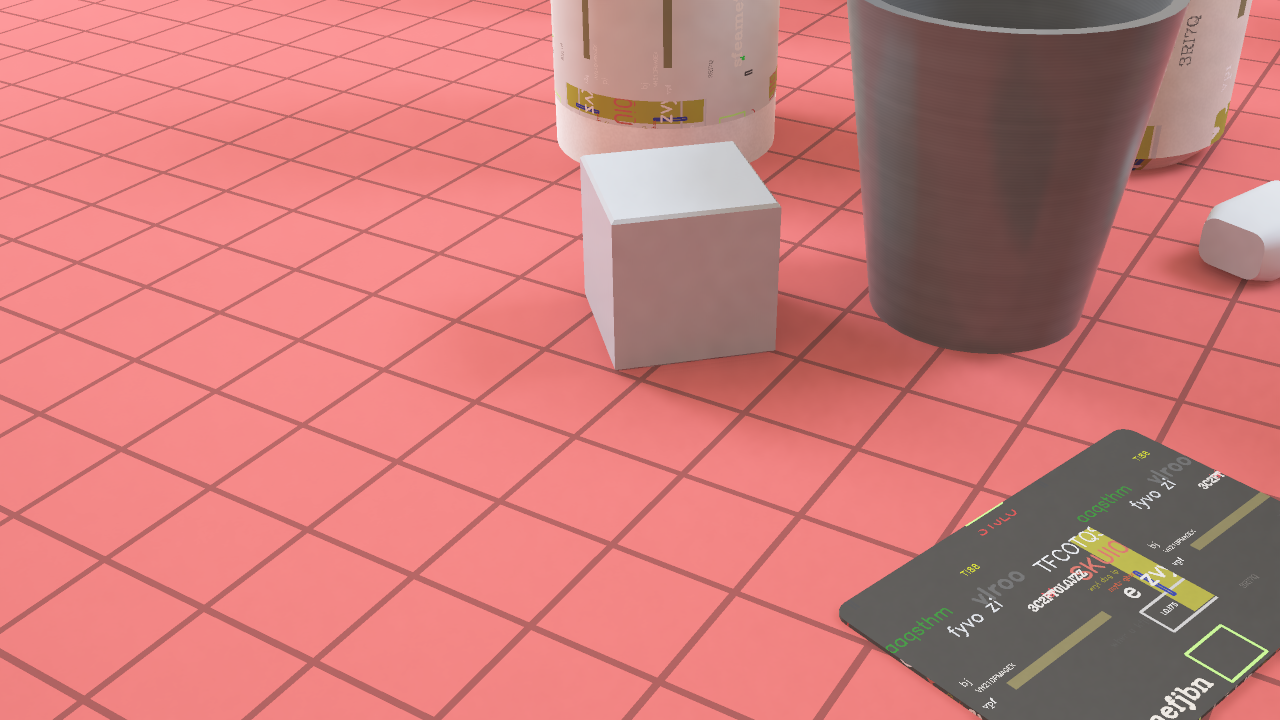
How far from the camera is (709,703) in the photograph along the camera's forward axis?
0.220m

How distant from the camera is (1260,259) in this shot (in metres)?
0.330

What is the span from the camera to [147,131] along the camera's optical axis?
1.412 feet

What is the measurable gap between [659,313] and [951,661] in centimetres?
10.5

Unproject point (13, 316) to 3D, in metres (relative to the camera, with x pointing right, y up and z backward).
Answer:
(-0.148, 0.010, -0.331)

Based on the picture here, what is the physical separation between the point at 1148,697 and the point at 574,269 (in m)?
0.178

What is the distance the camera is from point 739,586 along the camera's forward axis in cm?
24.4

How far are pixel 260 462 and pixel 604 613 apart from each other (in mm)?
83

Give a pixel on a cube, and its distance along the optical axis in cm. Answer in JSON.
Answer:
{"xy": [680, 254], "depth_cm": 29.4}

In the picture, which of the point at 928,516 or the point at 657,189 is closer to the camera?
the point at 928,516

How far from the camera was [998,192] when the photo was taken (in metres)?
0.284

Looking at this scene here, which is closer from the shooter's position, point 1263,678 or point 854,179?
point 1263,678

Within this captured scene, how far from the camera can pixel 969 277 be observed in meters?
0.299

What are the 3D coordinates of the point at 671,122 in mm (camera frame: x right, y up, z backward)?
(9, 66, -386)

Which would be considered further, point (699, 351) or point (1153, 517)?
point (699, 351)

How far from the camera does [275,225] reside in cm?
37.2

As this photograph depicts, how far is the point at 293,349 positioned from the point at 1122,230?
21.2cm

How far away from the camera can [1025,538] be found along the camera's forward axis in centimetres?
25.3
